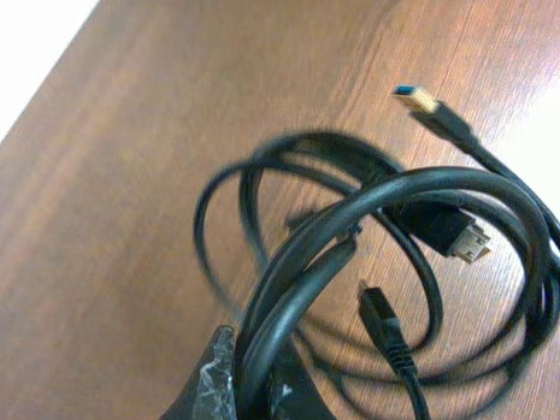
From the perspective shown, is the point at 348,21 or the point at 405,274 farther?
the point at 348,21

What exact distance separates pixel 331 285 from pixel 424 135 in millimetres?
167

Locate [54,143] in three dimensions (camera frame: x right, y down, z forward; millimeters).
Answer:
(-278, -82, 465)

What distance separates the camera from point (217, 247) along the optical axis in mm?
371

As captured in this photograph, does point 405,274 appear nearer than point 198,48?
Yes

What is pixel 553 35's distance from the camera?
0.388m

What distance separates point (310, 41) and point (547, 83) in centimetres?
23.7

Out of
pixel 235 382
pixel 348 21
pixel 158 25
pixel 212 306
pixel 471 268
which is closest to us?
pixel 235 382

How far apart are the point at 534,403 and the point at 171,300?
29.4cm

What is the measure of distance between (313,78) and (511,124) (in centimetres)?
19.5

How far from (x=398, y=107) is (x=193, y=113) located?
0.722 feet

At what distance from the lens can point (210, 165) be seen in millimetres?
409

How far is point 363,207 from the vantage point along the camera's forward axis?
0.102 meters

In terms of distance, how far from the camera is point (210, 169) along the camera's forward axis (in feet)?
1.333

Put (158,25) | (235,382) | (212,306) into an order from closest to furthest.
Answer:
(235,382)
(212,306)
(158,25)

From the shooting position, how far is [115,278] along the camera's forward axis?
1.247ft

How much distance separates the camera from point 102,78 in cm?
49.2

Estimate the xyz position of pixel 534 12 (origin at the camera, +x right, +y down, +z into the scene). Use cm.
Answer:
(25.4, -19.8, 40.2)

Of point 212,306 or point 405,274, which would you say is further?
point 212,306

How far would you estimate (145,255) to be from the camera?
15.07 inches

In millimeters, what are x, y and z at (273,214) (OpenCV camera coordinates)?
(-6, 5, 373)

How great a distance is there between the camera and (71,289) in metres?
0.385

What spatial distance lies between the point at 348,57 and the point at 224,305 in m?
0.290
